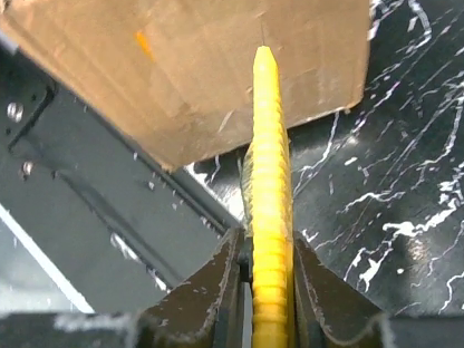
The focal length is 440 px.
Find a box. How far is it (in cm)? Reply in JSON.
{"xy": [148, 9], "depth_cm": 17.0}
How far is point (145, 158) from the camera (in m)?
0.369
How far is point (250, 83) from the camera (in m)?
0.240
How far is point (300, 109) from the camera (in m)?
0.285
